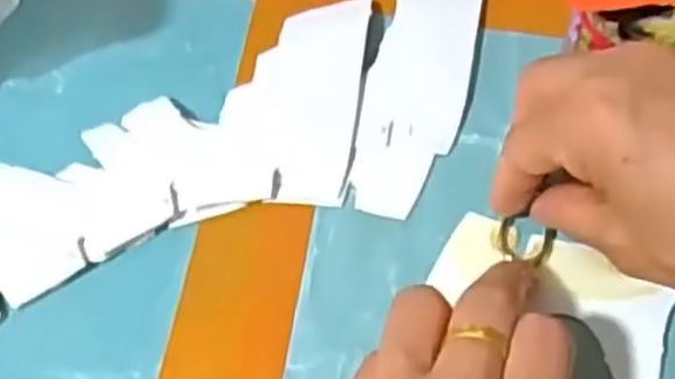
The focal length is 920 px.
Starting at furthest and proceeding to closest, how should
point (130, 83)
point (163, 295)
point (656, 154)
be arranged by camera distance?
point (130, 83)
point (163, 295)
point (656, 154)

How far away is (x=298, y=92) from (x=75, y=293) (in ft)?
0.365

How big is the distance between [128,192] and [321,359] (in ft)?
0.322

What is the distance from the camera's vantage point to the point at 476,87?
0.377 meters

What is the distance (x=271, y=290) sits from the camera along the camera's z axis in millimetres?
346

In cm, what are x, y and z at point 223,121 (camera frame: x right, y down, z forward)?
(-4.5, -2.8, 37.7)

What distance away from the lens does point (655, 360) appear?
320 millimetres

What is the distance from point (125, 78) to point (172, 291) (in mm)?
96

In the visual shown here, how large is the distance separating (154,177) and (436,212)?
0.356 feet

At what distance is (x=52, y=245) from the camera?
1.158ft

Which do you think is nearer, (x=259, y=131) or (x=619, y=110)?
(x=619, y=110)

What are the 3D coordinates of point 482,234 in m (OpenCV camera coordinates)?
(0.055, 0.017, 0.349)

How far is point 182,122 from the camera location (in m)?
0.377

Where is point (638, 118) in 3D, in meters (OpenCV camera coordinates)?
(0.085, -0.020, 0.254)

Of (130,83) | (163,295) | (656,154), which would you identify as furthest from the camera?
(130,83)

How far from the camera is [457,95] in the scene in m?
0.375

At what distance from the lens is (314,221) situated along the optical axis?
0.357 m

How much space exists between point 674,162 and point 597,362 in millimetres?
102

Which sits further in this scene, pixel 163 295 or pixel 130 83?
pixel 130 83

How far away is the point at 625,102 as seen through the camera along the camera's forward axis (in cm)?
25.7

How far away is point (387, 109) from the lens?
37.0 cm

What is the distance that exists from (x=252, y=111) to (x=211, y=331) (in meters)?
0.090

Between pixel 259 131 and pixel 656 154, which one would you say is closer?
pixel 656 154
